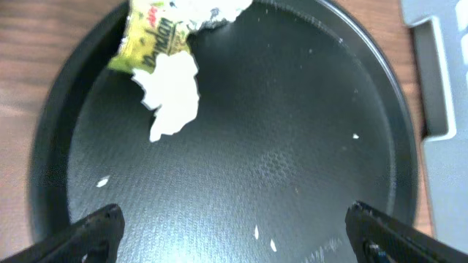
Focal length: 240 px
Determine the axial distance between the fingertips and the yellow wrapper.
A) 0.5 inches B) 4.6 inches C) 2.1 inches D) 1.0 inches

B)

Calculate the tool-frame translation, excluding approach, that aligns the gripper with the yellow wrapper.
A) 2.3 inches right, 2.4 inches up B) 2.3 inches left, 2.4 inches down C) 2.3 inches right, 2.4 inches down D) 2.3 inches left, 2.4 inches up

D)

